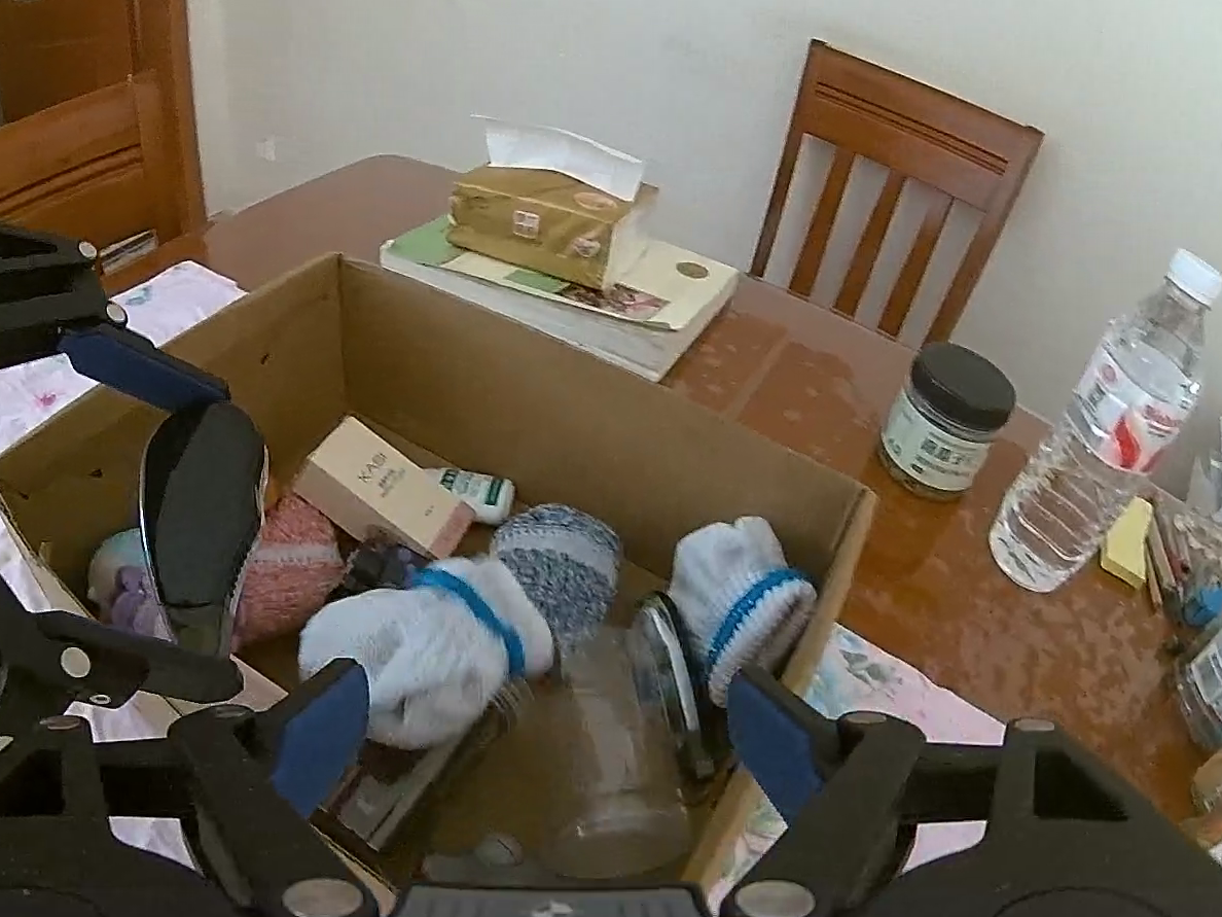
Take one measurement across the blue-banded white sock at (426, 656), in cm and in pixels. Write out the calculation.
True span ≈ 5.5 cm
Endpoints: (401, 590), (457, 735)
Span in pixels = √((457 − 401)² + (735 − 590)²) = 155 px
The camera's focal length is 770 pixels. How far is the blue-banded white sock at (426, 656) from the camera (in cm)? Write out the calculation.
Distance = focal length × true span ÷ span in pixels = 770 × 5.5 ÷ 155 = 27.3 cm
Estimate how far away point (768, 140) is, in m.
1.139
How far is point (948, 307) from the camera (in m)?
1.039
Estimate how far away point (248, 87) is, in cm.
171.8
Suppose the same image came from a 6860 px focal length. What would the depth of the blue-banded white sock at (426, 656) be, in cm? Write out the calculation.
Distance = focal length × true span ÷ span in pixels = 6860 × 5.5 ÷ 155 = 243.4 cm
